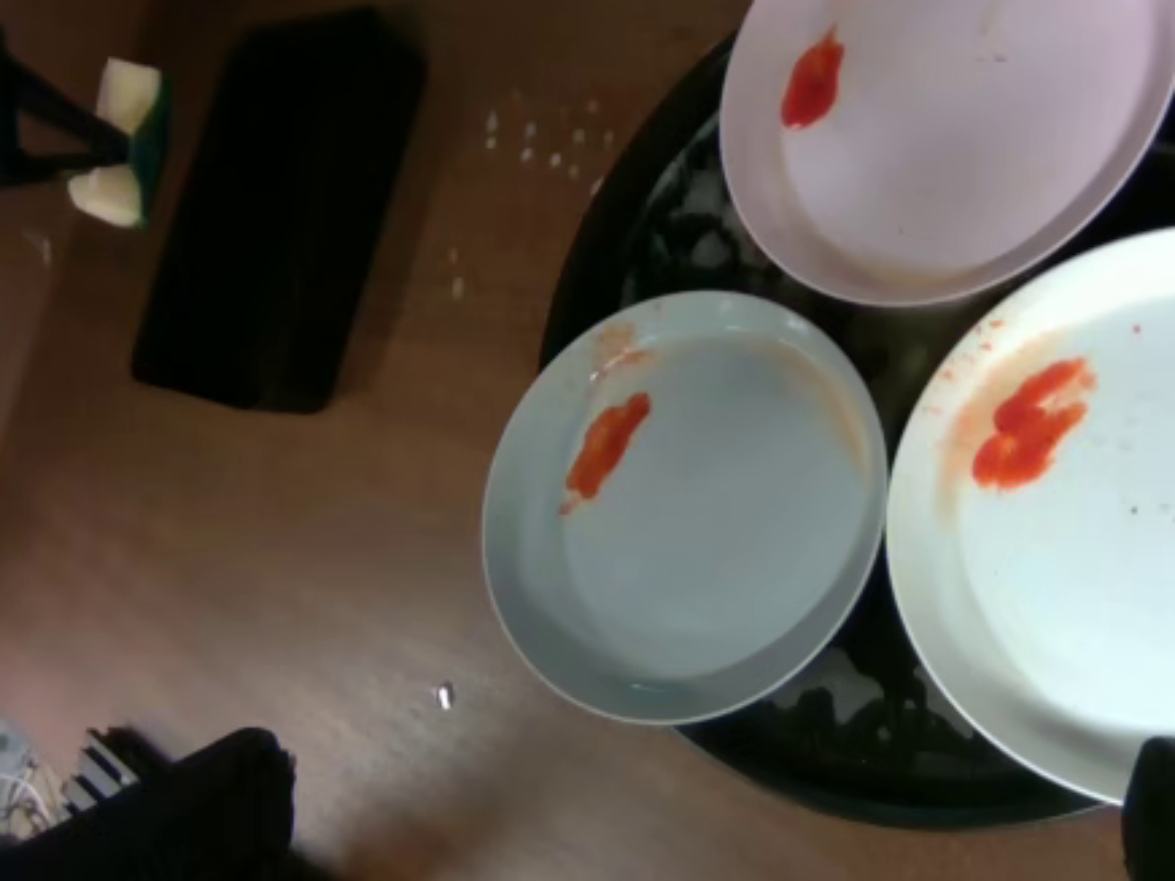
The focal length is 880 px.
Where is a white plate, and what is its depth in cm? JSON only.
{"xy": [677, 583], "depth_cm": 38.1}
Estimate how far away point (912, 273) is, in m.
0.36
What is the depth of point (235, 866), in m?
0.09
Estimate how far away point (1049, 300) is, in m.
0.32
